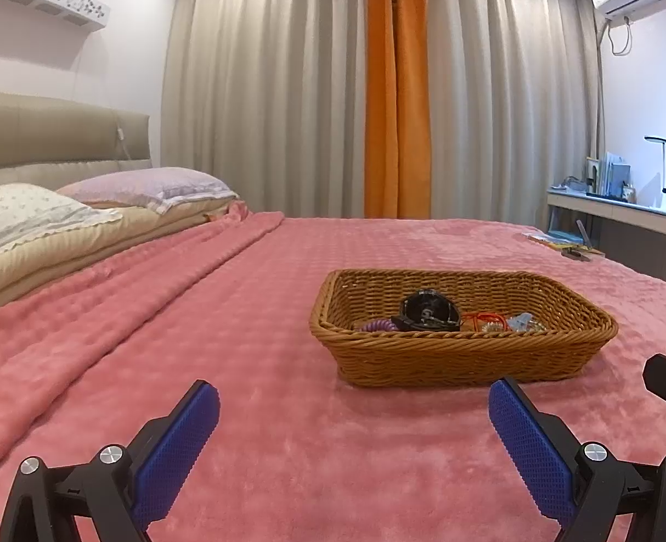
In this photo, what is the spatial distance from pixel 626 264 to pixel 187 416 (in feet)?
7.856

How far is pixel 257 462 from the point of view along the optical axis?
19.1cm

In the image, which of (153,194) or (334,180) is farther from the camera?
(334,180)

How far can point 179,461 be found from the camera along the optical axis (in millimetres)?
72

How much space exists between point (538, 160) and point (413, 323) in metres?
2.232

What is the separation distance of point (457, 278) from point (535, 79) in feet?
7.469

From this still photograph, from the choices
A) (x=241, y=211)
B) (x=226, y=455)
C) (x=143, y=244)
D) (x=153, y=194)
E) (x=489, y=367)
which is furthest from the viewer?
(x=241, y=211)

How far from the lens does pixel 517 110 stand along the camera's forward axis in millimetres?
1842

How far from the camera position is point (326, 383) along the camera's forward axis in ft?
0.932

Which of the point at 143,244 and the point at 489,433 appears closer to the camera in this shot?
the point at 489,433

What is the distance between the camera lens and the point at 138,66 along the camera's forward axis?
5.095 ft

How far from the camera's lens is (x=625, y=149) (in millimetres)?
1545

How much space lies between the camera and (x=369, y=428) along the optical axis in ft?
0.743

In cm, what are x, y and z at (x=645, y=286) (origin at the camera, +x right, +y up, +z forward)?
(71.1, -2.4, 52.3)

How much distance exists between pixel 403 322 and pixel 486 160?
2.017 m

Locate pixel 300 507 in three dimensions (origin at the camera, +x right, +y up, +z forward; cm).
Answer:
(-2.0, -13.3, 15.6)

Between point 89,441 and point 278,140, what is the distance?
2014mm

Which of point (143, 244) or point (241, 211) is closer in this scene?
point (143, 244)

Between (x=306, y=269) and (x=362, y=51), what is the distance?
1.792 m

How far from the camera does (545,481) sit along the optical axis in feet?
0.192

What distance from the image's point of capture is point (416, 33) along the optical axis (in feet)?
5.798

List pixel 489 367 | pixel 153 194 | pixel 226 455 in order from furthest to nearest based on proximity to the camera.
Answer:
pixel 153 194 > pixel 489 367 > pixel 226 455

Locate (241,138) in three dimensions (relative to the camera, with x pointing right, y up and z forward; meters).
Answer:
(-0.592, 0.844, 1.988)
